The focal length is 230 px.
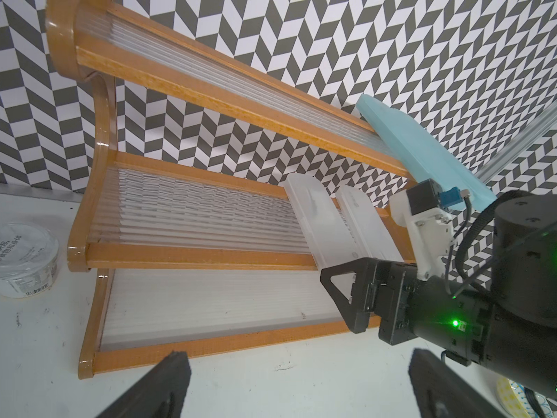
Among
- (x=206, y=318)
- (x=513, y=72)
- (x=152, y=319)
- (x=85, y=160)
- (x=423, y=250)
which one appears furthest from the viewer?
(x=513, y=72)

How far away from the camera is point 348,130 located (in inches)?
11.12

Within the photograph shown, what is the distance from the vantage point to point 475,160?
25.11 inches

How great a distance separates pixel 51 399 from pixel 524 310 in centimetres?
42.9

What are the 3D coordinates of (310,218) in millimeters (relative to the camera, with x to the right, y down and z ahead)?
(47, 14, 336)

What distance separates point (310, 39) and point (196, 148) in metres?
0.238

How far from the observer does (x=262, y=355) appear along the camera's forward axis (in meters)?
0.352

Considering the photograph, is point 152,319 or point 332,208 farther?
point 332,208

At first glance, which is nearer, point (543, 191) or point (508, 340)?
point (508, 340)

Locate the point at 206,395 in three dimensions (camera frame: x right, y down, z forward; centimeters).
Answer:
(-9.3, 22.7, 29.4)

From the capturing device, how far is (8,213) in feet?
1.103

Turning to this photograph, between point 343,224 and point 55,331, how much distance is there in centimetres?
39.2

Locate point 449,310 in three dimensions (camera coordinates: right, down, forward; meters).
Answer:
(0.137, 0.076, 0.180)

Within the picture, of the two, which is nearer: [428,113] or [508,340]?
[508,340]

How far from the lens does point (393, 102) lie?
1.486 feet

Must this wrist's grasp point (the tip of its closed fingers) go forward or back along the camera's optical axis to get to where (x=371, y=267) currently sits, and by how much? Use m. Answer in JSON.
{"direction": "forward", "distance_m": 0.122}

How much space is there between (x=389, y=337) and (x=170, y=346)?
0.261 meters

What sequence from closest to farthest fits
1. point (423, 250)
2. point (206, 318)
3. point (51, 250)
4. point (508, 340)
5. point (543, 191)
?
point (508, 340), point (423, 250), point (51, 250), point (206, 318), point (543, 191)

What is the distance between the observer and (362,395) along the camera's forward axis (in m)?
0.376

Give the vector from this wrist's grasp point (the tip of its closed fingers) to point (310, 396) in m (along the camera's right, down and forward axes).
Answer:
(0.046, 0.214, 0.251)

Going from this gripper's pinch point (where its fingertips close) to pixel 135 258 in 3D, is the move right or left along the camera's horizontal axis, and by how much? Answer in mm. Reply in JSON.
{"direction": "left", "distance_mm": 128}

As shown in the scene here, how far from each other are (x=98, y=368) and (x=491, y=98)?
2.657 ft

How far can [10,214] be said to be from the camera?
33.6 centimetres

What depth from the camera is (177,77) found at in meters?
0.164

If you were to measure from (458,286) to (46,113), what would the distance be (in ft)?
1.657

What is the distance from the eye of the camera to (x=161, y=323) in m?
0.315

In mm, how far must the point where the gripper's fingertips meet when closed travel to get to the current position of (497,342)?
164
